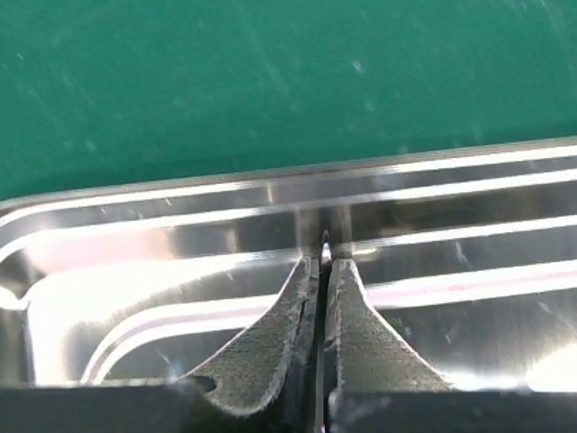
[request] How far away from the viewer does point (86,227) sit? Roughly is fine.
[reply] 16 cm
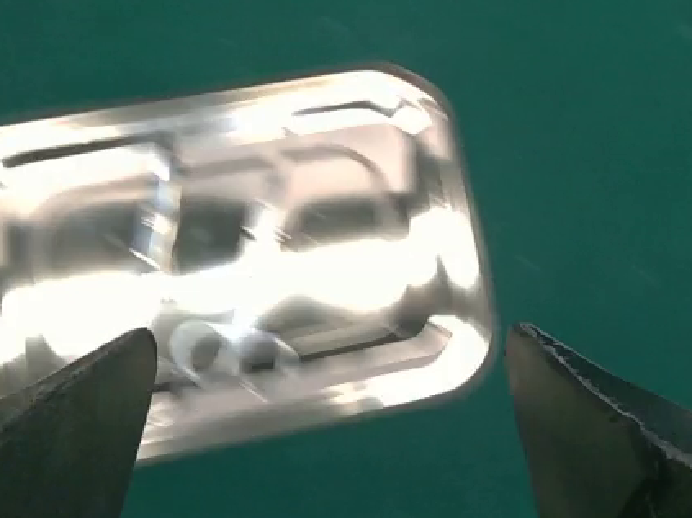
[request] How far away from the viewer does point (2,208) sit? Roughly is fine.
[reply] 31 cm
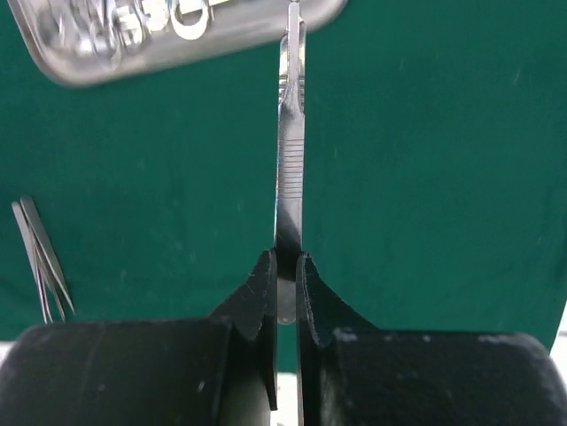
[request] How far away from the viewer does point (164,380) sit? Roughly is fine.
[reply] 3 cm
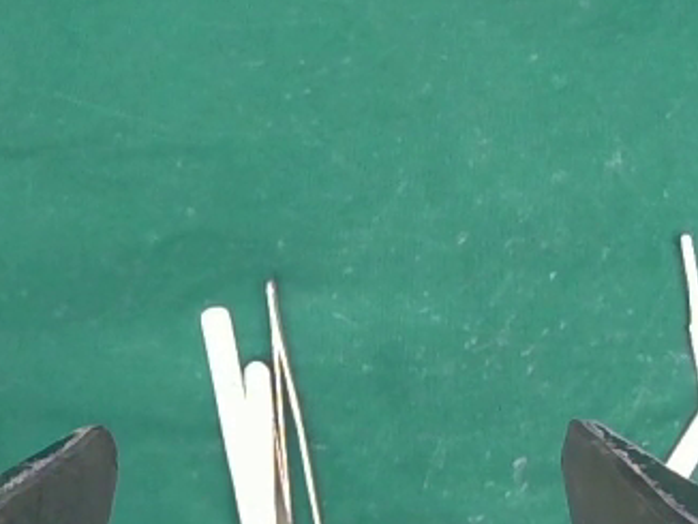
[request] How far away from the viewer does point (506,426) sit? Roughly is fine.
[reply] 30 cm
